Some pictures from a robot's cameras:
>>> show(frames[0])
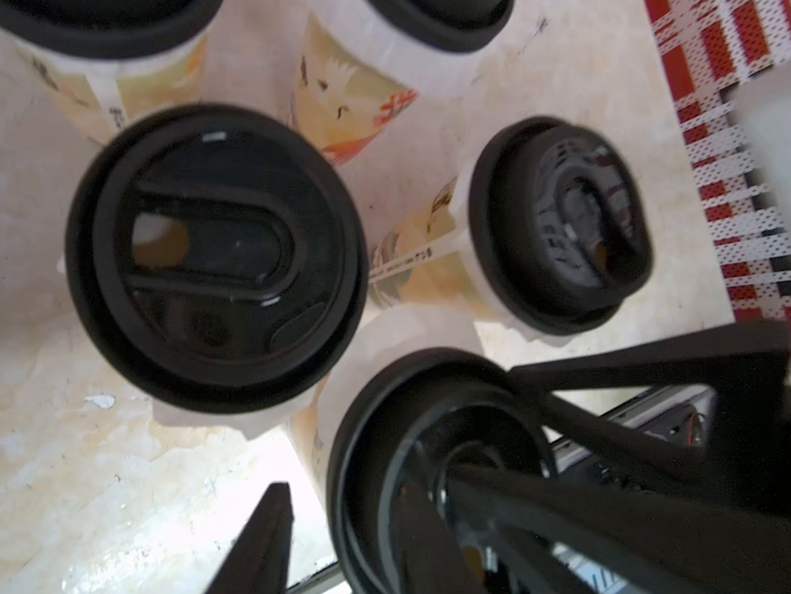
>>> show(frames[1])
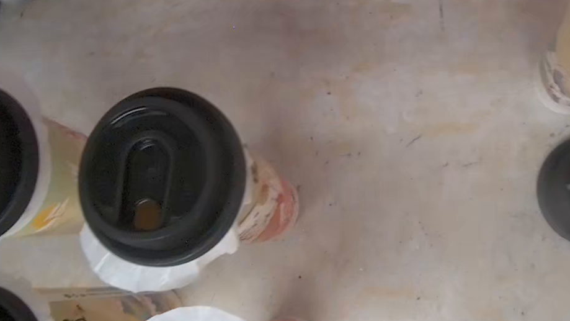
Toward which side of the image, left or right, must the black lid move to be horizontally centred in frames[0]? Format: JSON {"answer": "right"}
